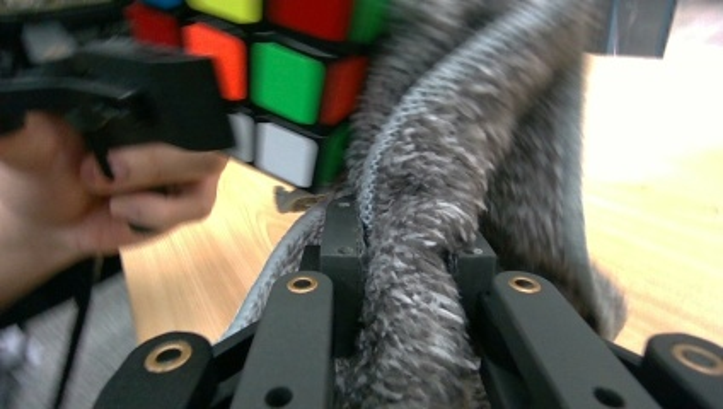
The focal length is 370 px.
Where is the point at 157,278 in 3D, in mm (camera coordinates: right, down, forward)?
(-172, 63, 314)

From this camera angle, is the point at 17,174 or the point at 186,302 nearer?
the point at 17,174

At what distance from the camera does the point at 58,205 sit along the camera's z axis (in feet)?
0.540

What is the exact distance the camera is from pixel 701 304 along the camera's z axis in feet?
0.633

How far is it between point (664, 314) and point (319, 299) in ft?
0.699

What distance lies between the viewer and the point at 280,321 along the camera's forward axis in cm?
6.1

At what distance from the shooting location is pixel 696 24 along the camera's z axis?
2.006 meters

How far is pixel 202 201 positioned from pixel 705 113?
1.366 ft

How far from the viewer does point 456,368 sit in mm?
66

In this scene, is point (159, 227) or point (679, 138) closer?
point (159, 227)

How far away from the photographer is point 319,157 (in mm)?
118

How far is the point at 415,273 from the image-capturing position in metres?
0.074

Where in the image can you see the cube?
(290,84)

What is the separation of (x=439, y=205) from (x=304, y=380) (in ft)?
0.154

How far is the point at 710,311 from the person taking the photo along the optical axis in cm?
19.0

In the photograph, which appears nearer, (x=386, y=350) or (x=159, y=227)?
(x=386, y=350)

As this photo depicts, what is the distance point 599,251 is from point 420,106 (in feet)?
0.680

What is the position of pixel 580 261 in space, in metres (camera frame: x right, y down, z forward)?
(0.063, 0.017, 0.106)
